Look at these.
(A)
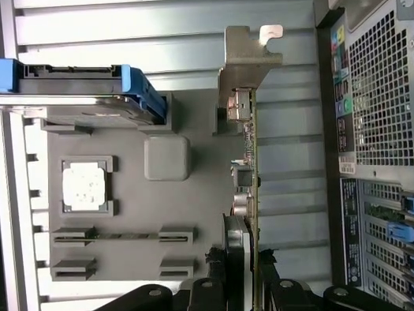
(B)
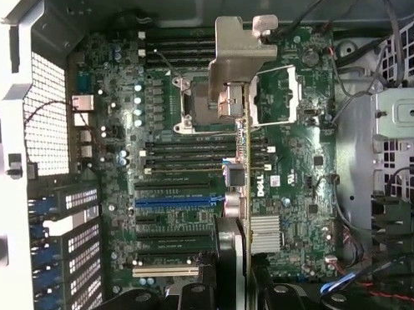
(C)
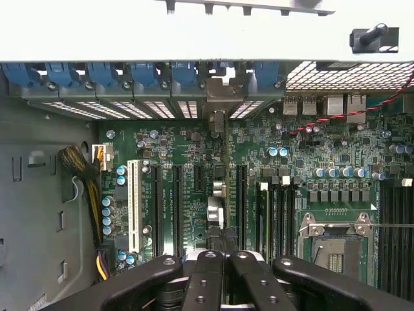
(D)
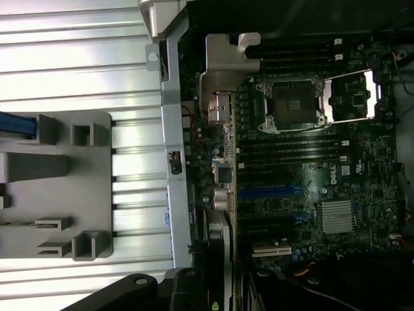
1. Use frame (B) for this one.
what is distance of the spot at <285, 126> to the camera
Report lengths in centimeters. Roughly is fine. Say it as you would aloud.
Thirty-nine centimetres.
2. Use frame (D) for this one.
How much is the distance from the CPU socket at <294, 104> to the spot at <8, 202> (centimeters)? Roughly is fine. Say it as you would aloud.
Forty-two centimetres.
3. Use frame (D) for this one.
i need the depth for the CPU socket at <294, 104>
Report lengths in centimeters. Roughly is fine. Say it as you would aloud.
Forty centimetres.
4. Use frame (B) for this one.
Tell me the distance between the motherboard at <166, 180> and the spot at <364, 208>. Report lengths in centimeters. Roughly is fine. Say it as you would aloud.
Twenty-five centimetres.
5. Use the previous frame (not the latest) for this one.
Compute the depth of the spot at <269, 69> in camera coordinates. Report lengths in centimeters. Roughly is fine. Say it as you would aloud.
Twelve centimetres.
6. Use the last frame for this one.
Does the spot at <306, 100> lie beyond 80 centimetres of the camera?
No.
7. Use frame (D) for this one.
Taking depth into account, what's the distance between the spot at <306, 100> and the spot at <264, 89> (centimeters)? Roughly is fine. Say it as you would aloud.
Six centimetres.
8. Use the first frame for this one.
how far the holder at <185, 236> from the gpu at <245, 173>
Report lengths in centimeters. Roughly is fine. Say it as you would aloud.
Eighteen centimetres.
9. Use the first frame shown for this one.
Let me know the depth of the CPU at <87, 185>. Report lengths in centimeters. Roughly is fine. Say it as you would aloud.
Thirty-three centimetres.
